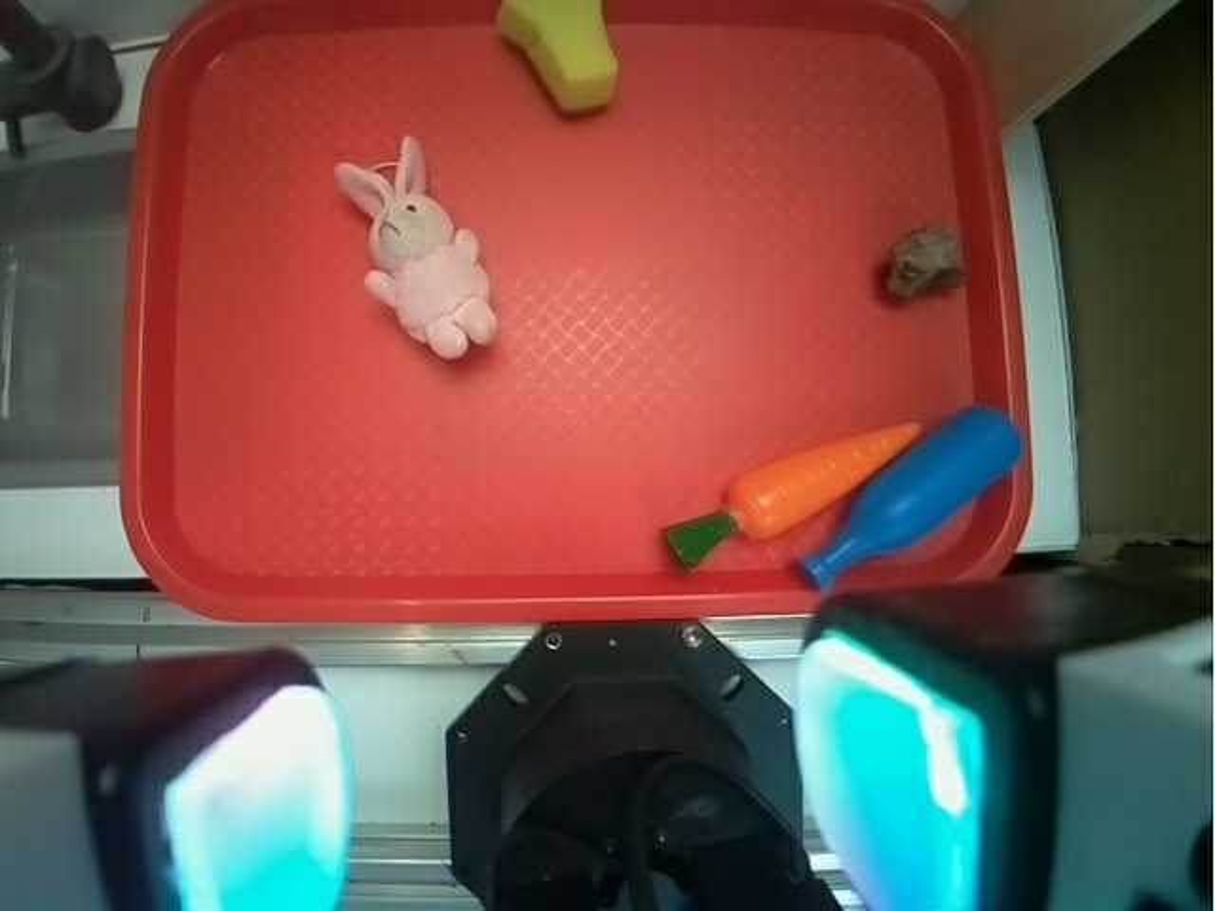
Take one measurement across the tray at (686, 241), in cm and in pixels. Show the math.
Physical size ~ 41.1 cm
Edge pixels: (128, 311), (1018, 311)
Size in pixels = 1018 - 128 = 890 px
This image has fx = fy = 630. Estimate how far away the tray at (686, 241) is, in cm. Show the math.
Depth = focal length * physical size / size in pixels = 630 * 41.1 / 890 = 29.1 cm
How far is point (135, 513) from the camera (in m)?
0.27
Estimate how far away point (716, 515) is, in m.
0.27
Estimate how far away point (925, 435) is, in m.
0.29
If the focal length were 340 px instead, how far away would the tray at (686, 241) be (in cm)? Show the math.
Depth = focal length * physical size / size in pixels = 340 * 41.1 / 890 = 15.7 cm
